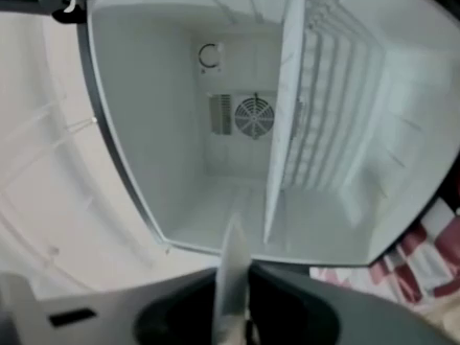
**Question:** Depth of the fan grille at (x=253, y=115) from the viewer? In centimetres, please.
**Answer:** It's roughly 29.8 centimeters from the lens.

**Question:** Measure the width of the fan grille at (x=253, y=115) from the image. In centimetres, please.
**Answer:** Probably around 7.9 centimeters.

